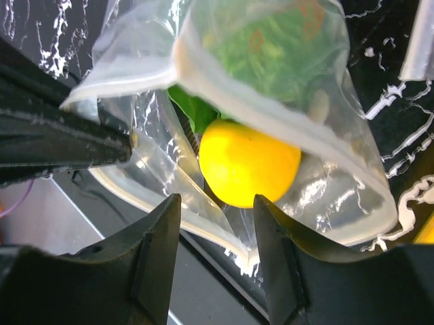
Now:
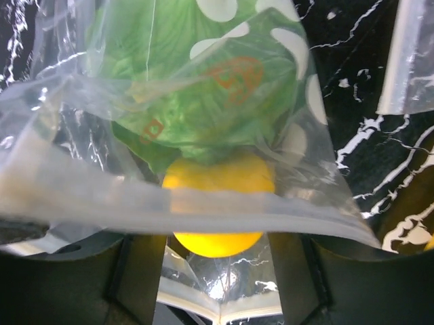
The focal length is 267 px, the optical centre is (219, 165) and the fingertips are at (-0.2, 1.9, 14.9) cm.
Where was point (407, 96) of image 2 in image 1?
[429, 63]
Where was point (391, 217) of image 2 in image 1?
[408, 178]
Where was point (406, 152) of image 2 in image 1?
[426, 117]
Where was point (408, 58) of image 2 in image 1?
[432, 26]
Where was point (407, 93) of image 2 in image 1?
[429, 60]
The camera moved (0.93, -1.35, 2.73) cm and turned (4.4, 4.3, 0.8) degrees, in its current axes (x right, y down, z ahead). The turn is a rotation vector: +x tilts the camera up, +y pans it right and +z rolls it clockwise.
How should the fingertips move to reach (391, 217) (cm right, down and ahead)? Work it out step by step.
Same point in image 1: (408, 178)
Lens distortion: small
Corrected for the turn = (408, 178) rotated by (-4.4, -4.3, -0.8) degrees = (381, 195)
Parallax in y = 195 − 217 = -22 px
Pixels from centre = 195 − 165 = 30 px
Depth = (focal length × move down − pixels from centre × move ahead) / parallax = (267 × (-1.35) − 30 × 2.73) / (-22) = (-360.45 − 81.9) / (-22) = -442.35 / (-22) = 20.1 cm
Right of the camera ≈ 13.1 cm
Down from the camera ≈ 4.0 cm
Offset = (right, down, depth) − fingertips = (13.1, 4.0, 20.1) − (-0.2, 1.9, 14.9) = (13.3, 2.1, 5.2) cm
Between the fingers? no
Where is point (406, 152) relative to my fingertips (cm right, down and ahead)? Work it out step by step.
Same point in image 1: (426, 117)
Lens distortion: small
Corrected for the turn = (426, 117) rotated by (-4.4, -4.3, -0.8) degrees = (393, 137)
Parallax in y = 137 − 152 = -15 px
Pixels from centre = 137 − 165 = -28 px
Depth = (focal length × move down − pixels from centre × move ahead) / parallax = (267 × (-1.35) − (-28) × 2.73) / (-15) = (-360.45 − (-76.44)) / (-15) = -284.01 / (-15) = 18.9 cm
Right of the camera ≈ 13.4 cm
Down from the camera ≈ -1.0 cm
Offset = (right, down, depth) − fingertips = (13.4, -1.0, 18.9) − (-0.2, 1.9, 14.9) = (13.6, -2.9, 4.0) cm
Between the fingers? no
